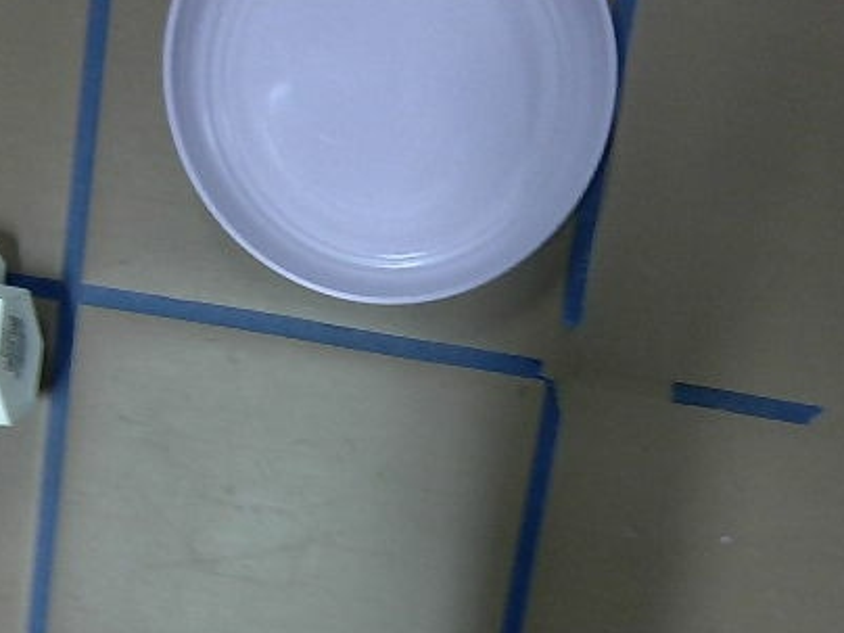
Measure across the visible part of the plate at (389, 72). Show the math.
Real span ≈ 19.9 cm
Edge pixels: (168, 103), (613, 103)
Span in pixels = 613 − 168 = 445 px
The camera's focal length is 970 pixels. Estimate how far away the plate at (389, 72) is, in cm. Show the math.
Depth = focal length × real span / span in pixels = 970 × 19.9 / 445 = 43.4 cm
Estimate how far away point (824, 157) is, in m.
0.455
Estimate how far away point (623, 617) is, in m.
0.493
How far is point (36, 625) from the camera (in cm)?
50.1
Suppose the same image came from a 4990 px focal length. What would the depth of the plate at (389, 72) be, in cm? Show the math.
Depth = focal length × real span / span in pixels = 4990 × 19.9 / 445 = 223.1 cm
